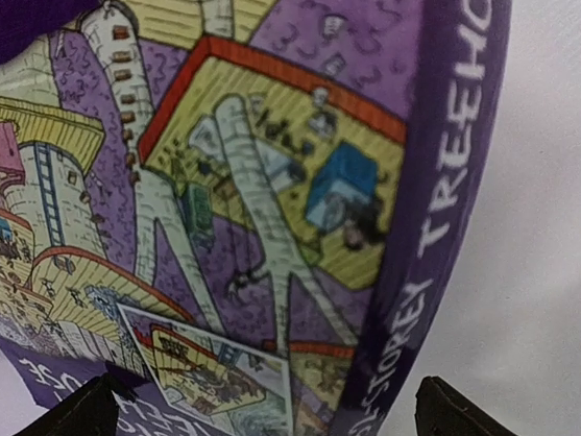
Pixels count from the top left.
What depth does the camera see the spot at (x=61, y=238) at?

0.067 metres

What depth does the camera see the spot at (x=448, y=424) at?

0.075 metres

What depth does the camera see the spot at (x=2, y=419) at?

0.362 metres

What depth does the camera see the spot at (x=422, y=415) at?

0.090 metres

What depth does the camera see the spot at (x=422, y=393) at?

0.093 metres

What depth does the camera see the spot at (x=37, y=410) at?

0.402 metres

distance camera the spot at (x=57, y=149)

0.058 metres

